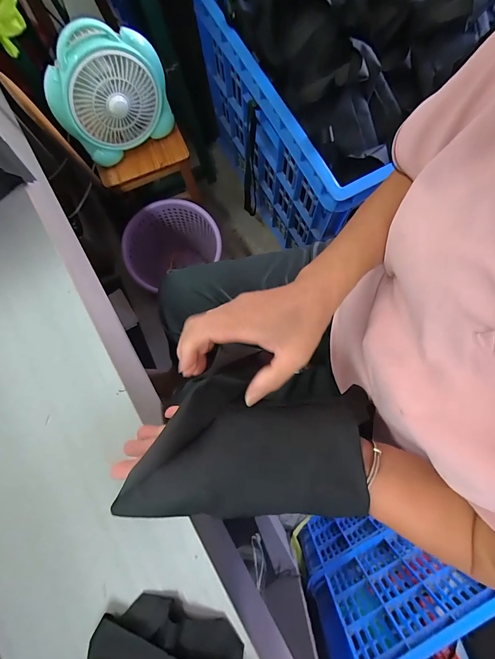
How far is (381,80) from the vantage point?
2.105 ft

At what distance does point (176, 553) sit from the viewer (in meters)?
0.379

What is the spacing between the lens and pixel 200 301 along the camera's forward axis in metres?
0.521

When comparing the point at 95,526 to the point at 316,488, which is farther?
the point at 95,526

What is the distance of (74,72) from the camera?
0.632 m

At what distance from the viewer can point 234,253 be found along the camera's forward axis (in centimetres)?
121.8

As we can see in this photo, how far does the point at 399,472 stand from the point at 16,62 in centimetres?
98.8

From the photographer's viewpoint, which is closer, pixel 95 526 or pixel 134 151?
pixel 95 526

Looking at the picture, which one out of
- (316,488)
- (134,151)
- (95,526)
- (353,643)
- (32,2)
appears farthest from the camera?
(32,2)

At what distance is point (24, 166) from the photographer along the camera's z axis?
48.3 cm

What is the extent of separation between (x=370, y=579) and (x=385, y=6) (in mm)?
1157

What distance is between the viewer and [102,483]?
1.298 ft

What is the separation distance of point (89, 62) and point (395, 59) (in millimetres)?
599

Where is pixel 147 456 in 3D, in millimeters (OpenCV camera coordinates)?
(-79, 101, 261)

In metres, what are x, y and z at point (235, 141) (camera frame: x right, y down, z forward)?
(-0.036, -0.574, 1.009)

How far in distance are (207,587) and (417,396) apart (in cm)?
31.1

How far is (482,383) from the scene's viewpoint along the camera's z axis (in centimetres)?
23.9

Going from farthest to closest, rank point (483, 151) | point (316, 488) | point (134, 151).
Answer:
point (134, 151) → point (316, 488) → point (483, 151)

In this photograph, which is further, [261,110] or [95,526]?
[261,110]

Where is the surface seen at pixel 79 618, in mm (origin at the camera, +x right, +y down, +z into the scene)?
(-186, 321, 368)

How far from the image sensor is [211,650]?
35.0 cm

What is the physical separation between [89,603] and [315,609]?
0.520m

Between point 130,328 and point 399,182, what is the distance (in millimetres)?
794
